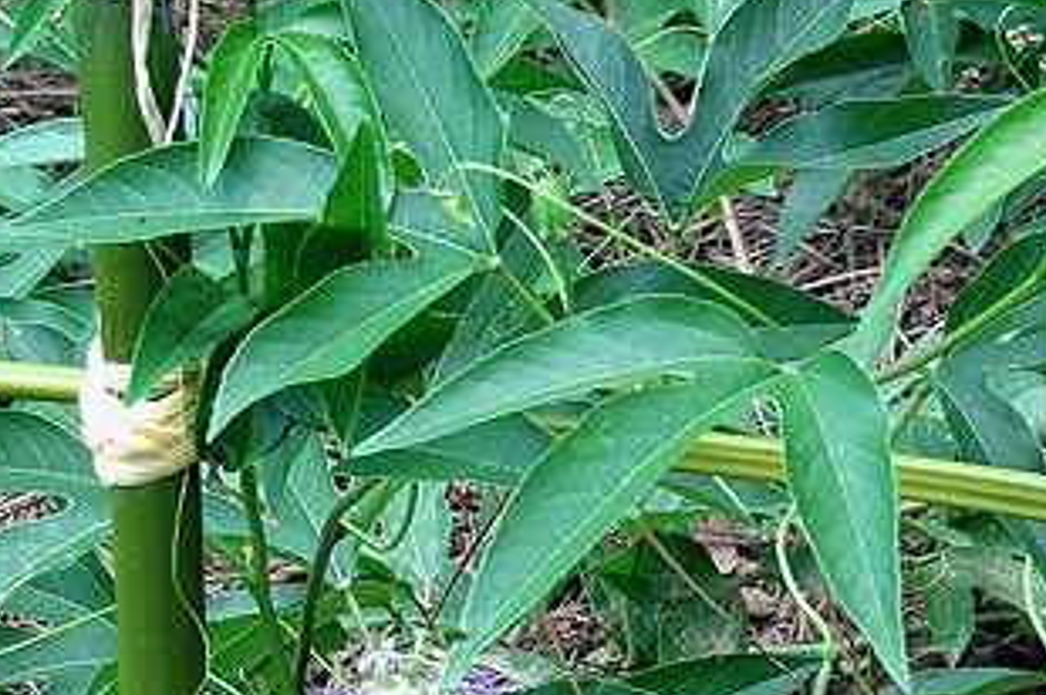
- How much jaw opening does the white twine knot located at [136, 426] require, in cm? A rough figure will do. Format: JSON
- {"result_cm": 4}
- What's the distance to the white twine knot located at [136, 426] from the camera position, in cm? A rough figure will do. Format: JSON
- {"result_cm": 85}
